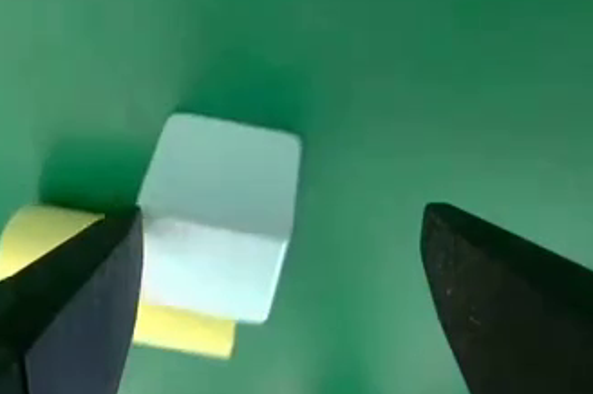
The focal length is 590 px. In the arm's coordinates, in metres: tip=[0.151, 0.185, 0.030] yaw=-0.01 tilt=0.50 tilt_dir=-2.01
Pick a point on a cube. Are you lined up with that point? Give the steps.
Cube: pixel (217, 215)
Going straight down, the gripper lands at: (306, 97)
Gap right in the picture ≈ -0.012 m
Gap up in the picture ≈ -0.002 m
Picture right, in the arm's axes = (cos(yaw), sin(yaw)) = (cos(-0.01), sin(-0.01)) = (1.000, -0.010)
Picture up, in the arm's axes = (-sin(yaw), cos(yaw)) = (0.010, 1.000)
Move = gap right · picture right + gap up · picture up = -0.012 · (1.000, -0.010) + (-0.002) · (0.010, 1.000) = (-0.012, -0.002) m
New position = tip + move = (0.151, 0.185) + (-0.012, -0.002) = (0.139, 0.183) m
Distance to move = √((-0.012)² + (-0.002)²) = 0.012 m
Lined up (within 0.02 m)? 0.012 < 0.02, so yes
